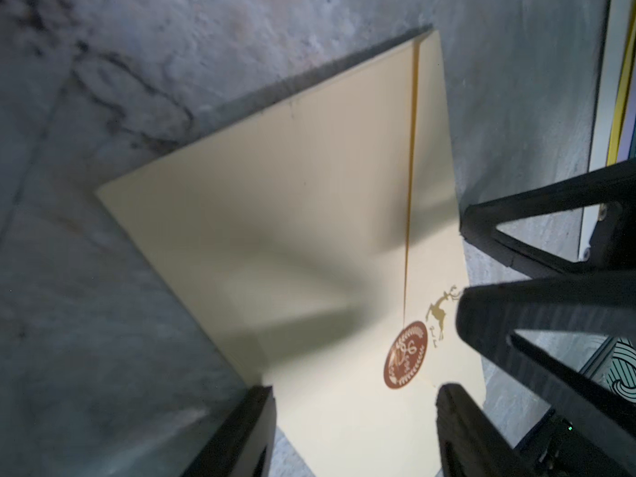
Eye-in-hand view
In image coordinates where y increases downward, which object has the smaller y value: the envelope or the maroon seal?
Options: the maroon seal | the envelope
the envelope
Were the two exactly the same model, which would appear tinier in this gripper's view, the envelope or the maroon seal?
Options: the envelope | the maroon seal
the maroon seal
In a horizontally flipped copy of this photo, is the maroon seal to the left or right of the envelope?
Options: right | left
left
